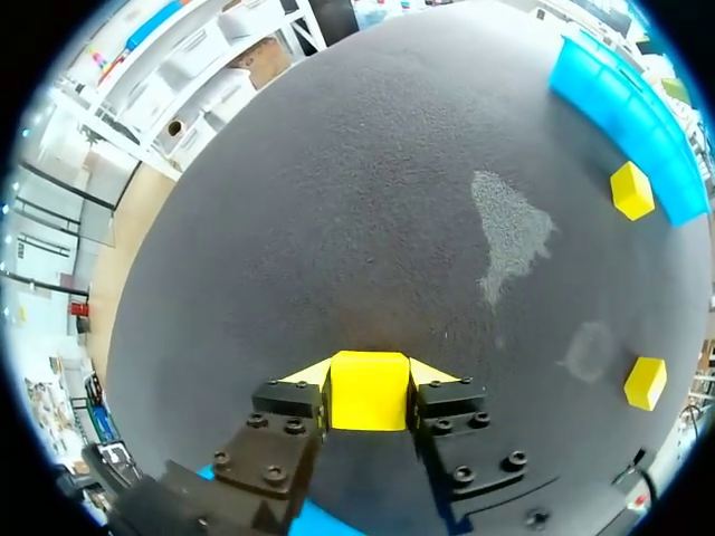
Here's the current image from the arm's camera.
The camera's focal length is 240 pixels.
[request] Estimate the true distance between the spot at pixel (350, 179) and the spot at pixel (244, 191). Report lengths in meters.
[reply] about 0.079 meters
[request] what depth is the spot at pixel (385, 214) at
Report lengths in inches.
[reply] about 4.9 inches
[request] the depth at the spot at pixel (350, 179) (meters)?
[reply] about 0.132 meters
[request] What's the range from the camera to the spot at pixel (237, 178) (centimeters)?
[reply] about 14.8 centimeters
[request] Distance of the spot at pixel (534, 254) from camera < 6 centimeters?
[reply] no
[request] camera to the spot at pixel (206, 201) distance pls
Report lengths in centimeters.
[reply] about 15.1 centimeters
